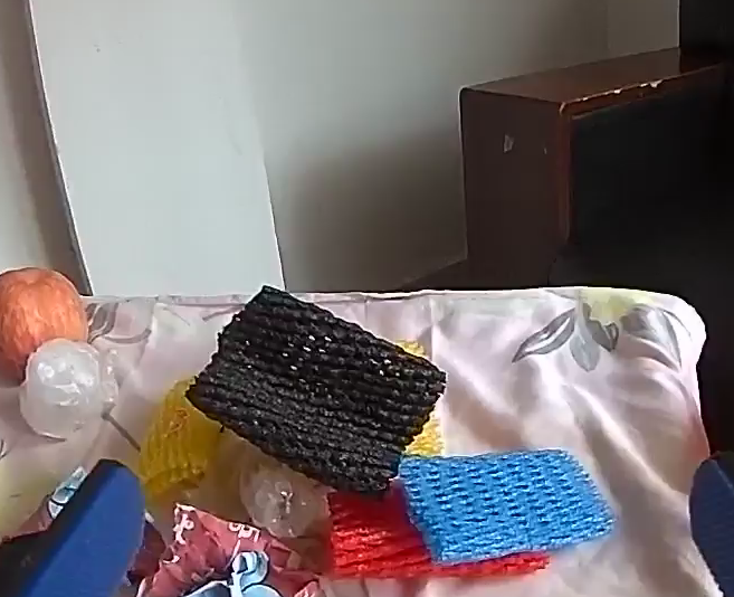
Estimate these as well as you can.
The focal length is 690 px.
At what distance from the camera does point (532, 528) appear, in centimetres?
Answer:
approximately 27.1 centimetres
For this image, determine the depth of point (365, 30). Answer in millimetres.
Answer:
approximately 1198 millimetres
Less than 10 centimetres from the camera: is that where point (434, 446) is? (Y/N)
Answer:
N
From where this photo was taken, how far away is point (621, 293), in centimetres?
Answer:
approximately 44.7 centimetres
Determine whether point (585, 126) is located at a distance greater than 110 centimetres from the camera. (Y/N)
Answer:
N
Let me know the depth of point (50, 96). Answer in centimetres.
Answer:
approximately 73.2 centimetres
